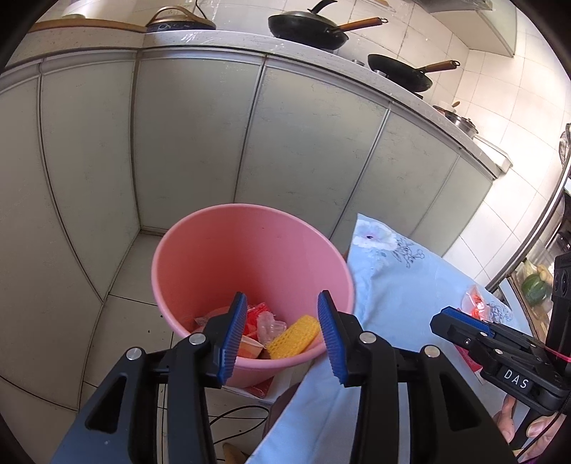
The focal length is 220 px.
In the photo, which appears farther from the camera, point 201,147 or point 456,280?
point 201,147

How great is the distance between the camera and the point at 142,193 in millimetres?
667

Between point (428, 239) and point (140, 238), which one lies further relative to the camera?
point (428, 239)

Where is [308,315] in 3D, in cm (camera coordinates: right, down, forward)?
(3.4, 10.1, 29.0)

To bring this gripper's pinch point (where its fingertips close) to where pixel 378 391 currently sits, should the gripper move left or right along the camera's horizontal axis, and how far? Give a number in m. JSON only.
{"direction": "right", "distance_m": 0.028}

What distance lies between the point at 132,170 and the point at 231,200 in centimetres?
38.0

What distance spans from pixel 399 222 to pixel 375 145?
38.5 centimetres

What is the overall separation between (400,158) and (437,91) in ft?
2.939

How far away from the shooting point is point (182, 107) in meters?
0.497

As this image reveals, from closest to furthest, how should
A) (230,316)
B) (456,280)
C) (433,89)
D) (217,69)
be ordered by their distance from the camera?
(230,316) < (456,280) < (217,69) < (433,89)

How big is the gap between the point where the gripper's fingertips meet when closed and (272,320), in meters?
0.195

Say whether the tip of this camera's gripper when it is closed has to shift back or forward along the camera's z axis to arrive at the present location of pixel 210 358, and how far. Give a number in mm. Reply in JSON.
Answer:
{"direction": "back", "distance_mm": 58}

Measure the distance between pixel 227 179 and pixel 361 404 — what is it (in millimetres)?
708

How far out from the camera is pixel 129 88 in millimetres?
395

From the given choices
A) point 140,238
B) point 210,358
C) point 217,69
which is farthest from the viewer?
point 140,238

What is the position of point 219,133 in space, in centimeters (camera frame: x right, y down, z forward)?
(-18.9, -31.9, 57.1)

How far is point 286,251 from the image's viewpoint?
0.337 metres

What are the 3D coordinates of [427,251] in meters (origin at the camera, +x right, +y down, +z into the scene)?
(0.271, 0.018, 0.353)

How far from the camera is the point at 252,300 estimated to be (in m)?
0.402

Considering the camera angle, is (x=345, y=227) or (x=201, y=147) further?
(x=345, y=227)

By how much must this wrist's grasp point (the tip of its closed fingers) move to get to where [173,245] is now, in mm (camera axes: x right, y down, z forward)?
(-125, -31, 98)

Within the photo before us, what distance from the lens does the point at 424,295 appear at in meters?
0.286

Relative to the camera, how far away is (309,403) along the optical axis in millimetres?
146

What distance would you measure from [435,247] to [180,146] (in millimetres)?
1265

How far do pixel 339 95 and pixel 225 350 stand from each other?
0.663 m

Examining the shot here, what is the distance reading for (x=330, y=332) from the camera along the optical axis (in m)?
0.089

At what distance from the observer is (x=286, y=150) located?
24.73 inches
